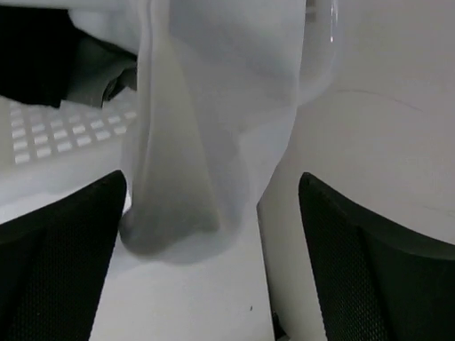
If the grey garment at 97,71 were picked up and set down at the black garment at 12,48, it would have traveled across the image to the left.
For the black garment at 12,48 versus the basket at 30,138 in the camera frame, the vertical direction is up.
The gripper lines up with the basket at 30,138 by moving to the left.
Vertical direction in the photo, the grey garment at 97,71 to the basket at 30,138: down.
